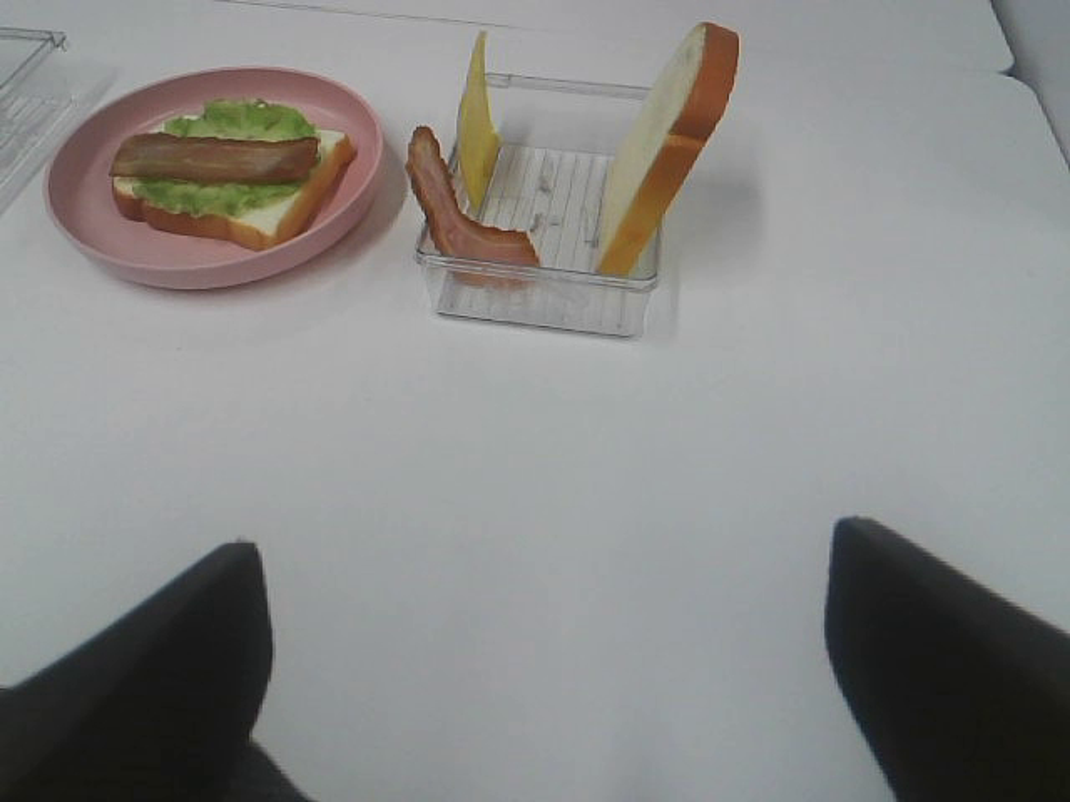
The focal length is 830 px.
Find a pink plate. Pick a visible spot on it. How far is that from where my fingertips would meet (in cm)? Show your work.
Where the fingertips would meet: at (536, 587), depth: about 12.0 cm
Pink plate: at (142, 254), depth: about 50.4 cm
Forward = object depth - fingertip depth = 50.4 - 12.0 = 38.4 cm
Right of the fingertips: about -23.5 cm
Down from the fingertips: about -10.1 cm
Straight-line distance = sqrt(forward^2 + right^2 + down^2) = sqrt(38.4^2 + (-23.5)^2 + (-10.1)^2) = 46.1 cm
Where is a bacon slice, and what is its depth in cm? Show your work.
Pixel: (206, 159)
Edge pixels: (116, 155), (315, 162)
Span in pixels = sqrt((315 - 116)^2 + (162 - 155)^2) = 199 px
True span: about 12.4 cm
Depth = focal length * true span / span in pixels = 830 * 12.4 / 199 = 51.7 cm
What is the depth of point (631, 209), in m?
0.46
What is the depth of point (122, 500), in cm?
40.3
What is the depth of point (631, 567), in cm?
38.1
